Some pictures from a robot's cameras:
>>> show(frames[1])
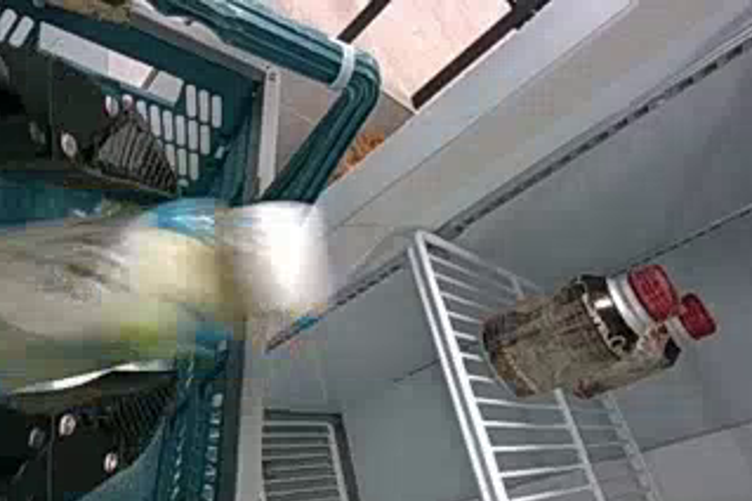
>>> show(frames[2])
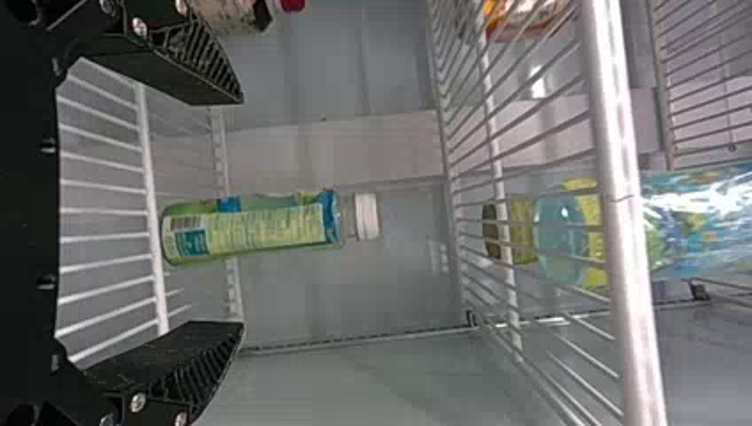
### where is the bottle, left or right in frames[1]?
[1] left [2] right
[2]

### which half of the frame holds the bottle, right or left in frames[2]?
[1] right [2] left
[2]

